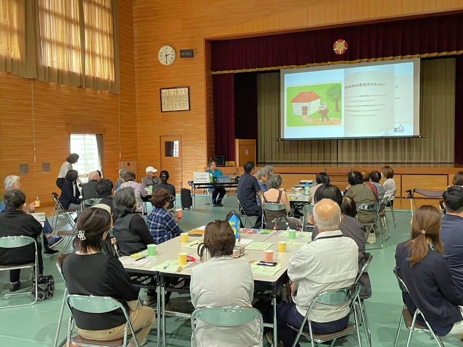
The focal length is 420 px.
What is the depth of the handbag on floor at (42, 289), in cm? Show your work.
Edges: (42, 275), (42, 301)
Actual size ≈ 27.4 cm
Size in the image = 301 - 275 = 26 px
Distance = focal length · actual size / size in the image = 420 · 27.4 / 26 = 442.6 cm
